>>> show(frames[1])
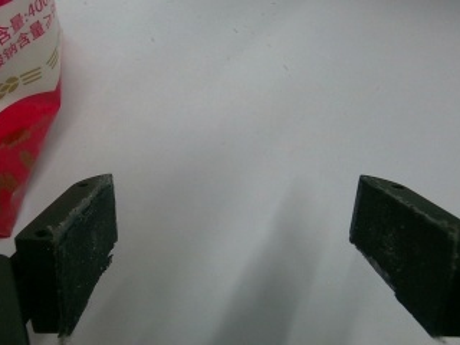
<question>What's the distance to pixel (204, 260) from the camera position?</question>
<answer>12.5 centimetres</answer>
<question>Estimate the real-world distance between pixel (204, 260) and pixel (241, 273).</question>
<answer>1.5 centimetres</answer>
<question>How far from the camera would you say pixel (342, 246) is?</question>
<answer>13.8 centimetres</answer>
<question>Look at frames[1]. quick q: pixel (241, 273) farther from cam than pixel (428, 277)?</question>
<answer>Yes</answer>
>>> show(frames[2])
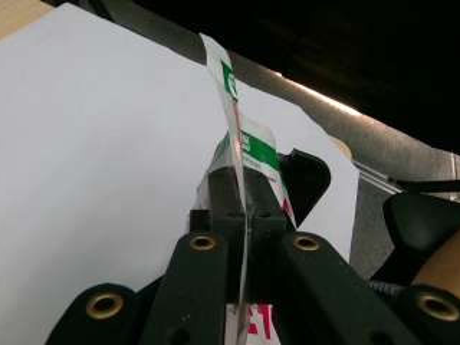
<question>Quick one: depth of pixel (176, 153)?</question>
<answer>36.3 centimetres</answer>
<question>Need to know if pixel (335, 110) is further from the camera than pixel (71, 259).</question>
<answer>Yes</answer>
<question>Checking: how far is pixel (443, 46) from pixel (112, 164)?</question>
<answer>122.5 centimetres</answer>
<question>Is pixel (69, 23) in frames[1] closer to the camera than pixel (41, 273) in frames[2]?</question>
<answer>Yes</answer>
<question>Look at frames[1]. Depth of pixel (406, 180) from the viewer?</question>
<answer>16.5 centimetres</answer>
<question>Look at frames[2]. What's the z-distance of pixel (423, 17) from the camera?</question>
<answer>107.4 centimetres</answer>
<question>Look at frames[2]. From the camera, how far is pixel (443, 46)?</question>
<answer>110.8 centimetres</answer>
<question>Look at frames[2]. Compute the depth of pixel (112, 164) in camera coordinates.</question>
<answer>33.0 centimetres</answer>
